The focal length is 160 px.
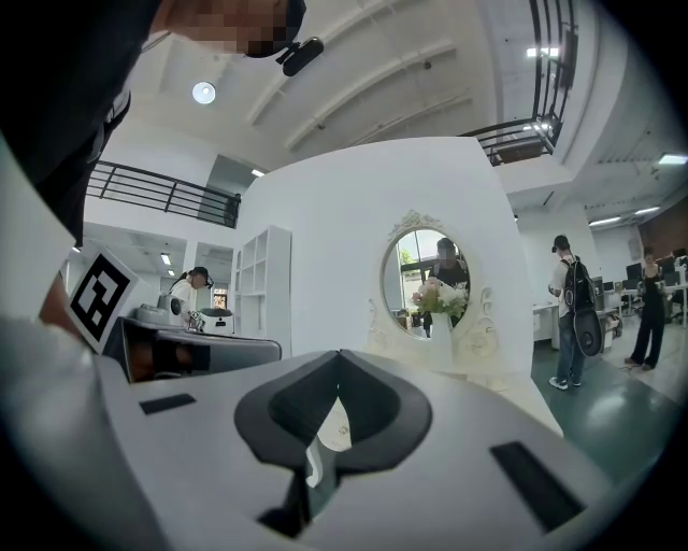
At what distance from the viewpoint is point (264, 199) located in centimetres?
213.9

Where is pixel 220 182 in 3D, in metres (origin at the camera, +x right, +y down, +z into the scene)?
(-3.308, -2.461, 3.440)

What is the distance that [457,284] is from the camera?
2.100 feet

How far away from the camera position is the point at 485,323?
0.55 metres

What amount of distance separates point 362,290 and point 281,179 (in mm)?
1899

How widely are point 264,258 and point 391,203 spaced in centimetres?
113.3

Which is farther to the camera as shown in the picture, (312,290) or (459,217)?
(312,290)

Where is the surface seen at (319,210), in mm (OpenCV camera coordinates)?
(-196, -523, 1289)

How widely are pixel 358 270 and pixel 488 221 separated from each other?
0.73 m

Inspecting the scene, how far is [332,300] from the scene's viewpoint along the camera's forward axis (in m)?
1.09

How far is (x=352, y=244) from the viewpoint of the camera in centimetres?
103.8

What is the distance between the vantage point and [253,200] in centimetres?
252.2

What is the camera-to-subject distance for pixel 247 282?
1.63 meters

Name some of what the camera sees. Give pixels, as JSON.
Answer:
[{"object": "oval mirror", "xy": [421, 269]}]

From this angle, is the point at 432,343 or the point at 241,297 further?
the point at 241,297

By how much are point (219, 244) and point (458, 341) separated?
3.69m

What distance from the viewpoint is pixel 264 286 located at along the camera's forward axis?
1.29m

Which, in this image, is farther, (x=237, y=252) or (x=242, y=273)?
(x=237, y=252)
